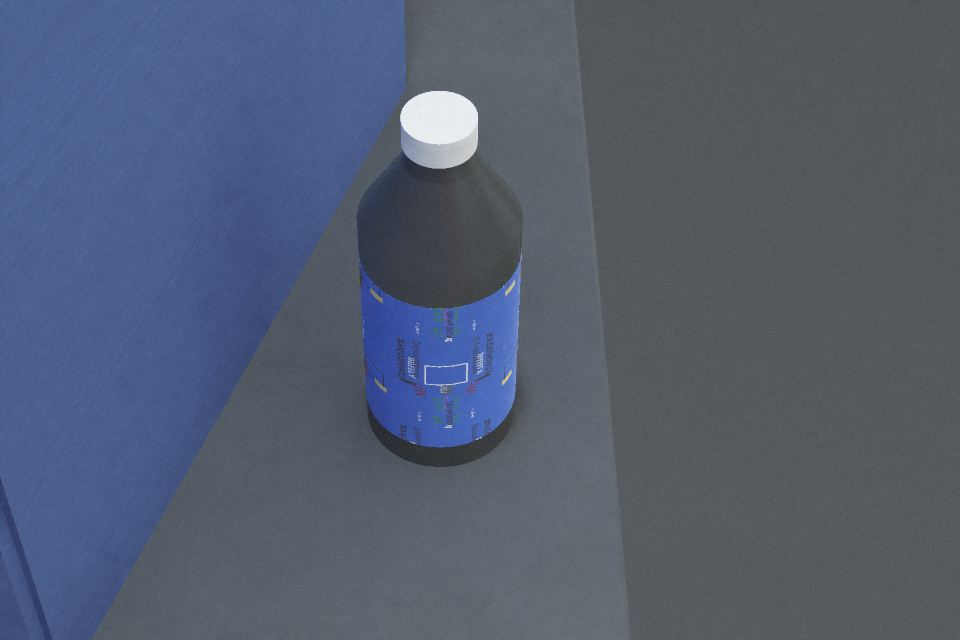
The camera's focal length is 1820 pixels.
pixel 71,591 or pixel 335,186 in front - Pixel 71,591.
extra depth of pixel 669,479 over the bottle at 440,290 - 107.5 centimetres.
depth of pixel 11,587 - 67.9 centimetres.
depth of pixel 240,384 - 84.8 centimetres.
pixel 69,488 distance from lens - 69.5 centimetres.
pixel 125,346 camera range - 71.0 centimetres.
